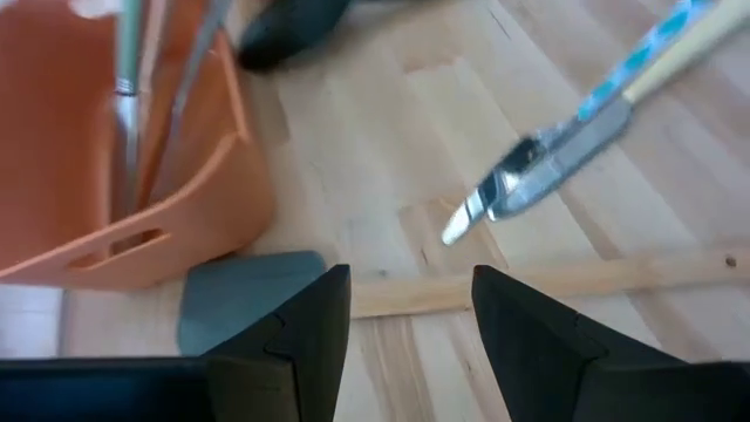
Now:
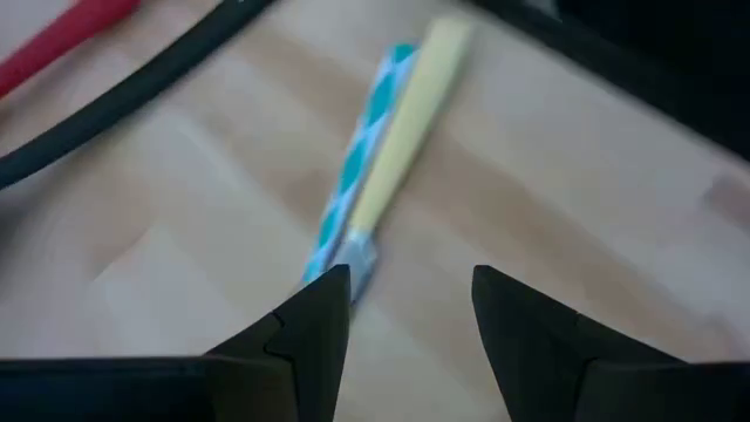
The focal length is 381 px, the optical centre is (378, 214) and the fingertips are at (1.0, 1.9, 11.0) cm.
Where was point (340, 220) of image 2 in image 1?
[616, 87]
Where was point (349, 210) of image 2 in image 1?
[627, 82]
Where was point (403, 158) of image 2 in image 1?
[688, 56]
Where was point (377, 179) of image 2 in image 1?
[658, 69]
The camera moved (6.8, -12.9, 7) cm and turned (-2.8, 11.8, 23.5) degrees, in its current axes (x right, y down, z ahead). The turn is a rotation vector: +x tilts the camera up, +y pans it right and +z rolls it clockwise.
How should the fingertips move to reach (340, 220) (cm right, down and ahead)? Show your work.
Match in image 1: (616, 87)
Lens distortion: small
With the camera's turn undone = (616, 87) rotated by (2.8, -11.8, -23.5) degrees = (457, 13)
Shift in y = 13 − 220 = -207 px
Pixels from centre = 13 − 214 = -201 px
Depth = (focal length × move down − pixels from centre × move ahead) / shift = (381 × (-12.9) − (-201) × 7) / (-207) = (-4914.9 − (-1407)) / (-207) = -3507.9 / (-207) = 16.9 cm
Right of the camera = (x − centre x) × depth / focal length = (340 − 378) × 16.9 / 381 = -1.7 cm
Down from the camera = (y − centre y) × depth / focal length = (220 − 214) × 16.9 / 381 = 0.3 cm
Offset = (right, down, depth) − fingertips = (-1.7, 0.3, 16.9) − (1.0, 1.9, 11.0) = (-2.7, -1.6, 5.9) cm
If I closed now, would that point be between the fingertips? no
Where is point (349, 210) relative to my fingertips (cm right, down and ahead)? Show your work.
Match in image 1: (627, 82)
Lens distortion: small
With the camera's turn undone = (627, 82) rotated by (2.8, -11.8, -23.5) degrees = (464, 6)
Shift in y = 6 − 210 = -204 px
Pixels from centre = 6 − 214 = -208 px
Depth = (focal length × move down − pixels from centre × move ahead) / shift = (381 × (-12.9) − (-208) × 7) / (-204) = (-4914.9 − (-1456)) / (-204) = -3458.9 / (-204) = 17.0 cm
Right of the camera = (x − centre x) × depth / focal length = (349 − 378) × 17.0 / 381 = -1.3 cm
Down from the camera = (y − centre y) × depth / focal length = (210 − 214) × 17.0 / 381 = -0.2 cm
Offset = (right, down, depth) − fingertips = (-1.3, -0.2, 17.0) − (1.0, 1.9, 11.0) = (-2.3, -2.1, 6.0) cm
If I closed now, would that point be between the fingertips? no
